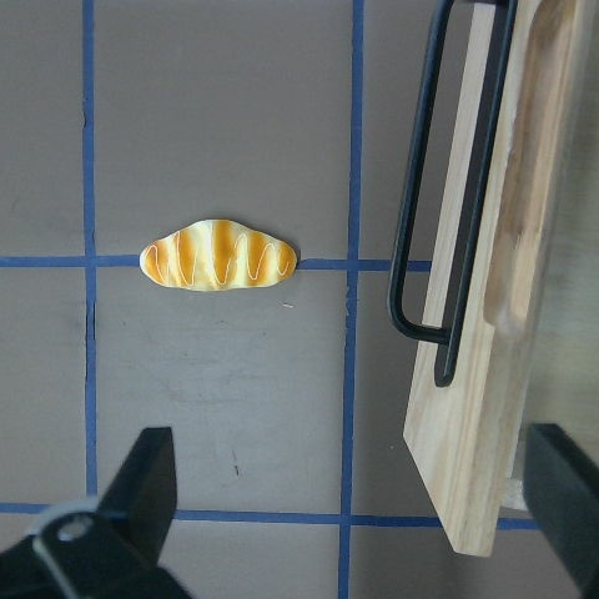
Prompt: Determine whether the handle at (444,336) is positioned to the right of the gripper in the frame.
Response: Yes.

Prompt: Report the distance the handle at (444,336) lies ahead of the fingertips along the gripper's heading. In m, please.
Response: 0.105 m.

